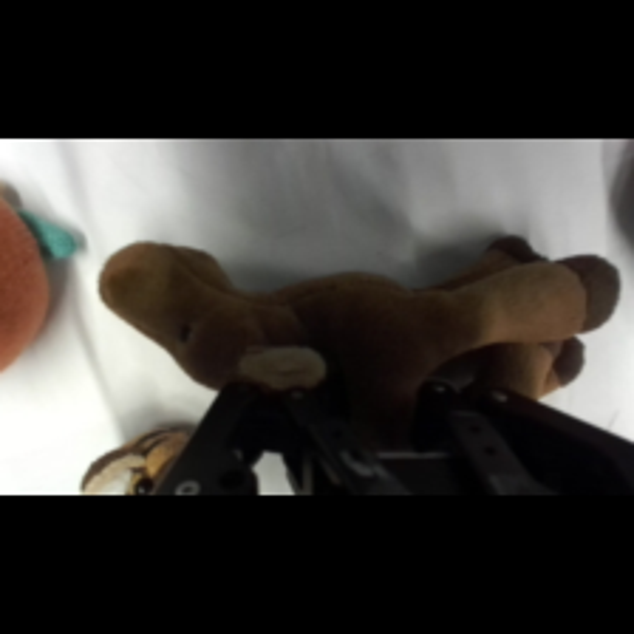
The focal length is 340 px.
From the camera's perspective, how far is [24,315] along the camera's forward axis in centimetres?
14.5

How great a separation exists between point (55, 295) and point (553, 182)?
0.260 m

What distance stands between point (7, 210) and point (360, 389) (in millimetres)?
164

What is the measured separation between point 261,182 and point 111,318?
0.105 meters

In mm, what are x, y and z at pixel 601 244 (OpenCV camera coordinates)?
(150, -41, 181)

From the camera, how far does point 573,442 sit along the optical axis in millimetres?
95

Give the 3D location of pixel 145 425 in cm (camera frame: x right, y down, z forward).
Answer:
(-9.7, 5.9, 19.3)

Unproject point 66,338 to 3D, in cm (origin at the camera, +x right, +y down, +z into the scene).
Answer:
(-13.3, 0.9, 18.0)

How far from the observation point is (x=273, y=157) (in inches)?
6.52

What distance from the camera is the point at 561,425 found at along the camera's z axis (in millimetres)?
99

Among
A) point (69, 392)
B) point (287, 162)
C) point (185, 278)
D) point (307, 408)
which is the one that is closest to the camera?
point (307, 408)

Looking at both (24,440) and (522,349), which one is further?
(24,440)

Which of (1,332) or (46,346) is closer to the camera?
(1,332)

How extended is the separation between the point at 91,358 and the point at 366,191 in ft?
0.553

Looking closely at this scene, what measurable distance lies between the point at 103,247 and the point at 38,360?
0.072 metres

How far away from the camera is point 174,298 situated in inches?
4.78

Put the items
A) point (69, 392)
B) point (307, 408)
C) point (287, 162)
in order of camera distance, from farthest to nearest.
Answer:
point (69, 392)
point (287, 162)
point (307, 408)

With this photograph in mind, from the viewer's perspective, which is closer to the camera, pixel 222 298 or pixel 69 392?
pixel 222 298

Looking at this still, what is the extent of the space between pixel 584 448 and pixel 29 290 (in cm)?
20.8

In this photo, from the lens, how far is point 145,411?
191 millimetres

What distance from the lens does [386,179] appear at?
0.170 metres

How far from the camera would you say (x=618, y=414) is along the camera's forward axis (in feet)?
0.665

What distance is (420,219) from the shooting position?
0.574 feet
